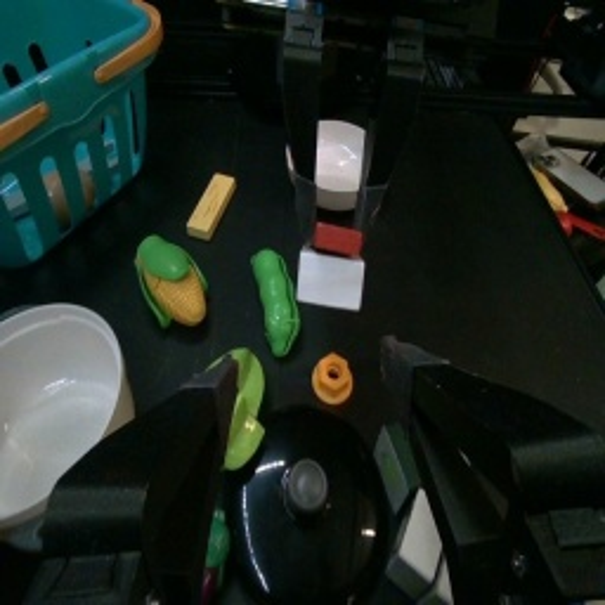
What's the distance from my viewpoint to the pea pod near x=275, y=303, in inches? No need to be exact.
Estimated at 13 inches.

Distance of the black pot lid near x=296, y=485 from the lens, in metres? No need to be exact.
Depth: 0.24 metres.

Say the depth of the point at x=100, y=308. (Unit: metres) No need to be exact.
It's roughly 0.34 metres from the lens.

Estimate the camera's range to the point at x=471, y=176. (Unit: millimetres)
The depth is 481 millimetres.

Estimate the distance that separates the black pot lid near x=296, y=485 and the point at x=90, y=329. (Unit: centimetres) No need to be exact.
About 17 centimetres apart.

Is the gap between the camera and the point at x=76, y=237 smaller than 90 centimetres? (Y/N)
Y

